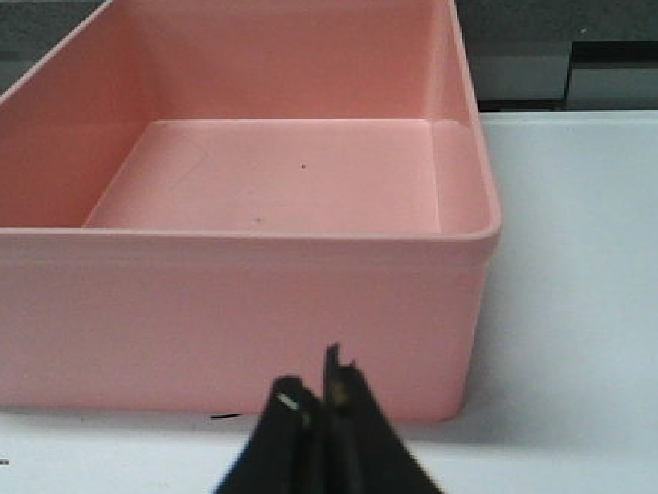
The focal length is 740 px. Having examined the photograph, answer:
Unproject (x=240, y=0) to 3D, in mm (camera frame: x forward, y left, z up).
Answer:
(525, 63, 175)

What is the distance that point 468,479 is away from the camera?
0.993ft

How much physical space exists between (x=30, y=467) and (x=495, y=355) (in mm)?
214

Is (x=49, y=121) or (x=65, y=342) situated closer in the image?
(x=65, y=342)

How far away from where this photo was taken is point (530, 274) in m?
0.411

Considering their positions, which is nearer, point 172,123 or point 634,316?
point 634,316

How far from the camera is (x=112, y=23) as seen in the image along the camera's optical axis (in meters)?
0.512

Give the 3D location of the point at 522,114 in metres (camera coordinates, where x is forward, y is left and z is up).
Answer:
(0.579, -0.150, 0.103)

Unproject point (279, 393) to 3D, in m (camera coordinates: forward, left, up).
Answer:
(0.105, 0.007, -0.021)

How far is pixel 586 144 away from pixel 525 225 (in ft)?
0.395

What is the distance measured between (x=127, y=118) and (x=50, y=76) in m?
0.112

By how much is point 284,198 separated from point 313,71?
12.3 cm

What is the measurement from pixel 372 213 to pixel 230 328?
0.184 metres

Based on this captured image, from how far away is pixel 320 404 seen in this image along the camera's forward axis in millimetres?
103

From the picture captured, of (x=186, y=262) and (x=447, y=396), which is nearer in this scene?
(x=186, y=262)

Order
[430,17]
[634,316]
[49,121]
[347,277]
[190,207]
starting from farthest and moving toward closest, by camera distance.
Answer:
1. [430,17]
2. [190,207]
3. [49,121]
4. [634,316]
5. [347,277]

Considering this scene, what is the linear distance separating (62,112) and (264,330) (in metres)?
0.223

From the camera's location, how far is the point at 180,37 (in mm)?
542

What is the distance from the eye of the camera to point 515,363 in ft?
1.166

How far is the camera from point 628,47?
55.8 centimetres

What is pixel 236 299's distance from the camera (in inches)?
11.31

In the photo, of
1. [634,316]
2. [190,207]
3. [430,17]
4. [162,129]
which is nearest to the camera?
[634,316]

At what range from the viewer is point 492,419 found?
328mm
